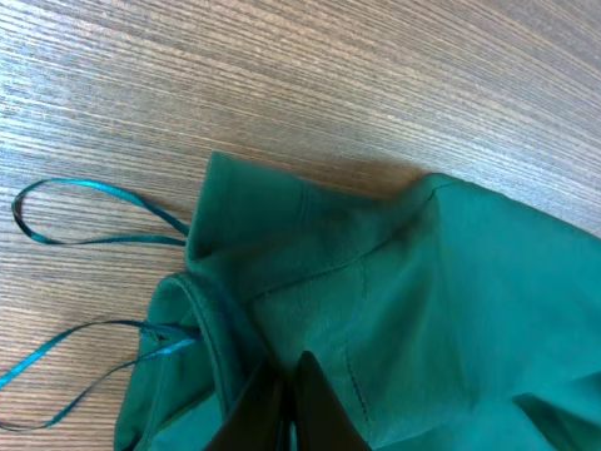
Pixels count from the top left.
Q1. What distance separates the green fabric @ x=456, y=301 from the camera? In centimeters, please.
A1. Roughly 23.6 centimeters from the viewpoint.

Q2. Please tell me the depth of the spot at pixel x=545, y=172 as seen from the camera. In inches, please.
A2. The spot at pixel x=545, y=172 sits about 10.4 inches away.

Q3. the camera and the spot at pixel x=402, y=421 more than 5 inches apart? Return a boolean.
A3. true

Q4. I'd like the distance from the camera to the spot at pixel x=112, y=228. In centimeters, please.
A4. The spot at pixel x=112, y=228 sits about 17.1 centimeters away.

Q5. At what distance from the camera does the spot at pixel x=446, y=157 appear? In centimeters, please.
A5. The camera is 23.1 centimeters from the spot at pixel x=446, y=157.

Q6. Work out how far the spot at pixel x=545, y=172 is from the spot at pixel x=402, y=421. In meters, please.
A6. The distance is about 0.179 meters.

